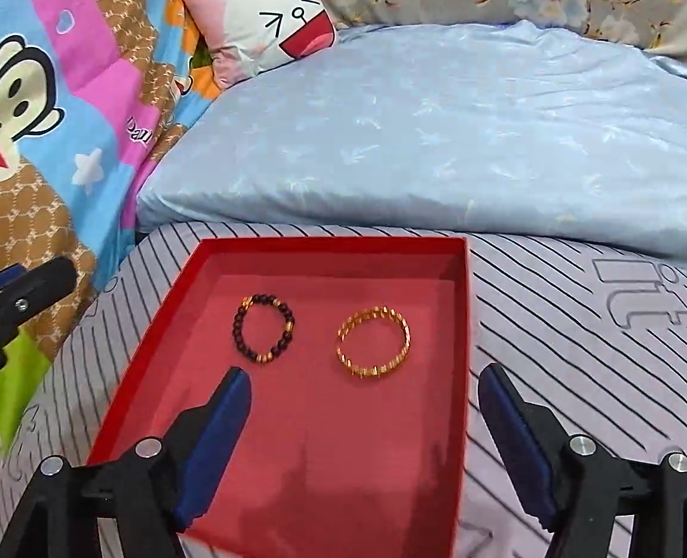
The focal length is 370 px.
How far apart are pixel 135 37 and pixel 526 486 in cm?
75.6

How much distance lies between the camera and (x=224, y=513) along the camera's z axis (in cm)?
20.5

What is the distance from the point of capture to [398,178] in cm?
36.8

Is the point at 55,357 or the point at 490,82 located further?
the point at 490,82

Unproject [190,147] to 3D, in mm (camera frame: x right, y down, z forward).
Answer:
(-247, -208, 530)

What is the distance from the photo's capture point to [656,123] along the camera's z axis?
1.278ft

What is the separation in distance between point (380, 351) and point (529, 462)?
0.202 metres

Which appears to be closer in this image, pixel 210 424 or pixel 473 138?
pixel 210 424

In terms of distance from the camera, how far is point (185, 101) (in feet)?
2.048

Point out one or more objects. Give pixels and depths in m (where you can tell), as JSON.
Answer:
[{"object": "gold chain bracelet", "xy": [373, 343]}, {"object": "shallow red tray", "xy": [426, 480], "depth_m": 0.199}, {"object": "dark beaded bracelet", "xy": [263, 326]}, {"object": "folded light-blue quilt", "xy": [482, 140], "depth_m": 0.391}]

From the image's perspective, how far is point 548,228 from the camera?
0.307 meters

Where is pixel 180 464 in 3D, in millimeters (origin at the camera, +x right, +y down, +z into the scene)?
(-38, 42, 71)

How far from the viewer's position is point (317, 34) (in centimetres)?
78.5

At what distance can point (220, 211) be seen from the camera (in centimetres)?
43.1

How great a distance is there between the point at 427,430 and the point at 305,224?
0.253 m

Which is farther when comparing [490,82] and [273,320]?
[490,82]

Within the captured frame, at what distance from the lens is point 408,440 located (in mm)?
220

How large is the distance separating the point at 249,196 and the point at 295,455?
0.942ft
